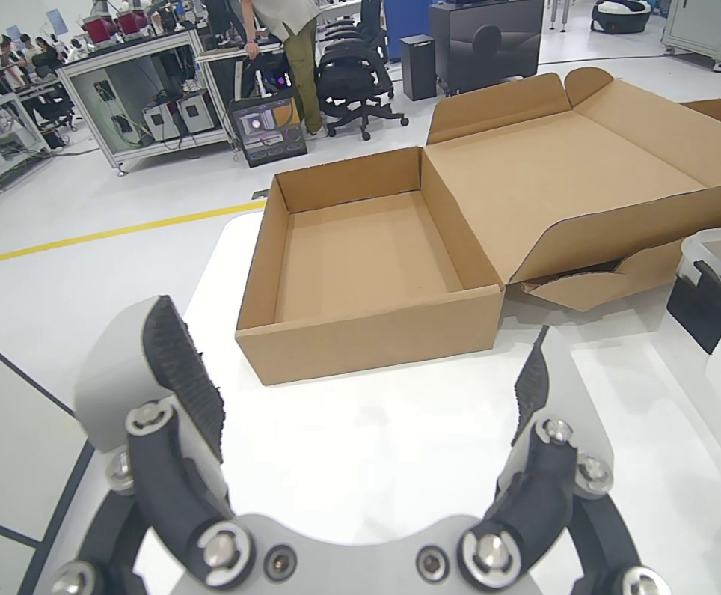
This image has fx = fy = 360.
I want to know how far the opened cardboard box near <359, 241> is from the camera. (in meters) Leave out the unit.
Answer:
0.46
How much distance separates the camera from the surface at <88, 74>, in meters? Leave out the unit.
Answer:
2.76
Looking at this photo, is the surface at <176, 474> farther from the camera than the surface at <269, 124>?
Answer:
No
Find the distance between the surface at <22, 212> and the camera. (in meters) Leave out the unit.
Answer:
2.84
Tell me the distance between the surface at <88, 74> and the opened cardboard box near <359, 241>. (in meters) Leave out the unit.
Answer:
3.61
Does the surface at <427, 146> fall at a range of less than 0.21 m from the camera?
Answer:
No
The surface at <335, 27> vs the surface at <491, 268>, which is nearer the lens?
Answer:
surface at <491, 268>
